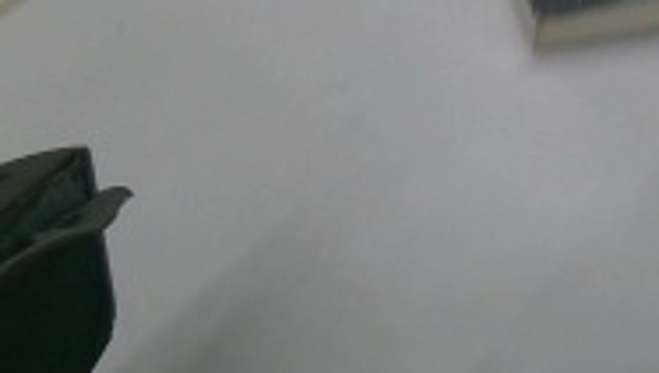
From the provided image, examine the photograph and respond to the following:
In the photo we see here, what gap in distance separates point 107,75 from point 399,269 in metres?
0.063

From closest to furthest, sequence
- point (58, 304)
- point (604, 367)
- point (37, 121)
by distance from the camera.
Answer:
1. point (58, 304)
2. point (604, 367)
3. point (37, 121)

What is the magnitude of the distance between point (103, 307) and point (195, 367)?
0.036m

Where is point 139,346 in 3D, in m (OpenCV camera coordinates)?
(-0.028, 0.024, 0.121)

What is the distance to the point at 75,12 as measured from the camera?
0.147 meters

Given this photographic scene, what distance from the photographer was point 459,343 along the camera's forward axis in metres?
0.116

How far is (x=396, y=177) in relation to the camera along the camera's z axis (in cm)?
12.7

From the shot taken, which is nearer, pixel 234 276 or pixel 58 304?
pixel 58 304

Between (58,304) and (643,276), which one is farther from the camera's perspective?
(643,276)

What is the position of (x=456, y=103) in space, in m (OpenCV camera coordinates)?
(0.022, -0.014, 0.132)

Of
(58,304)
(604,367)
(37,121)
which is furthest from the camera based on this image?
(37,121)

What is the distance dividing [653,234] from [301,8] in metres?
0.074

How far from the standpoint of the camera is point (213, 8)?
14.4 cm

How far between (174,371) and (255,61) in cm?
5.5

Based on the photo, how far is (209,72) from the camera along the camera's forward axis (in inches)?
5.47

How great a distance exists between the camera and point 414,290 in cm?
12.0

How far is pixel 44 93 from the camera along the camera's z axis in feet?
0.461

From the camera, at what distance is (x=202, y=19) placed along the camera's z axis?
14.4cm

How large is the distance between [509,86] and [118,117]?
0.068 meters

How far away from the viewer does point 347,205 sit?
0.126 m

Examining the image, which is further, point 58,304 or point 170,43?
point 170,43

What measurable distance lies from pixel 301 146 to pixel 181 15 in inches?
1.39

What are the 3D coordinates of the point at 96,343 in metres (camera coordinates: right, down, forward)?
(-0.024, 0.017, 0.086)
